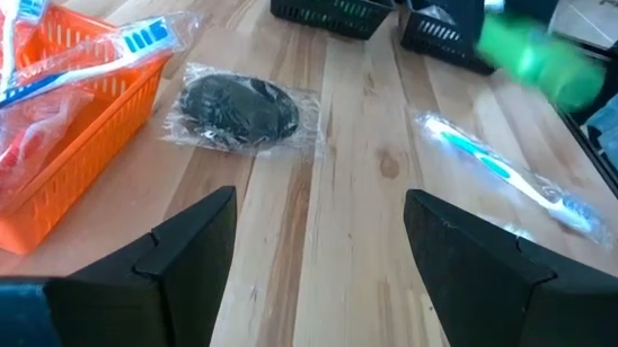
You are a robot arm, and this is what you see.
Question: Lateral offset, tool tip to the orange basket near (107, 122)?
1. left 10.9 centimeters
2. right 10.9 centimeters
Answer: 1. left 10.9 centimeters

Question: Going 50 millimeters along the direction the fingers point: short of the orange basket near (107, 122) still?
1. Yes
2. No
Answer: 1. Yes

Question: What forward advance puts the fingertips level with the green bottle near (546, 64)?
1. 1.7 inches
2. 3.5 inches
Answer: 2. 3.5 inches

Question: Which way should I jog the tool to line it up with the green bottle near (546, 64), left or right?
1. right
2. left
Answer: 1. right

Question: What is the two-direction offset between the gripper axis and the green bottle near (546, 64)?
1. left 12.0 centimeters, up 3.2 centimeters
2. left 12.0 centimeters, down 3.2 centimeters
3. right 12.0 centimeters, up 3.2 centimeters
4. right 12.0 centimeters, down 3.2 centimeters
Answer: 3. right 12.0 centimeters, up 3.2 centimeters

